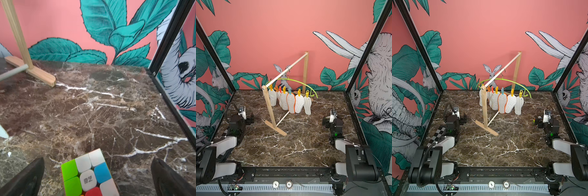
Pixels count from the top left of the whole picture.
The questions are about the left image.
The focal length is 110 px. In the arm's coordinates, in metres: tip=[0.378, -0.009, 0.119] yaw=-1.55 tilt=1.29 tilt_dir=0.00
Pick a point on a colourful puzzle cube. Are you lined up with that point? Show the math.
Colourful puzzle cube: pixel (89, 176)
Going straight down, the gripper lands at: (93, 181)
Error right in the picture ≈ -0.005 m
Error up in the picture ≈ 0.005 m
Picture right, in the arm's axes = (cos(yaw), sin(yaw)) = (cos(-1.55), sin(-1.55)) = (0.021, -1.000)
Picture up, in the arm's axes = (-sin(yaw), cos(yaw)) = (1.000, 0.021)
Move = error right × picture right + error up × picture up = -0.005 × (0.021, -1.000) + 0.005 × (1.000, 0.021) = (0.005, 0.005) m
Target = tip + move = (0.378, -0.009) + (0.005, 0.005) = (0.383, -0.004) m
Length of the move = √(0.005² + 0.005²) = 0.007 m
Lined up (within 0.02 m)? 0.007 < 0.02, so yes
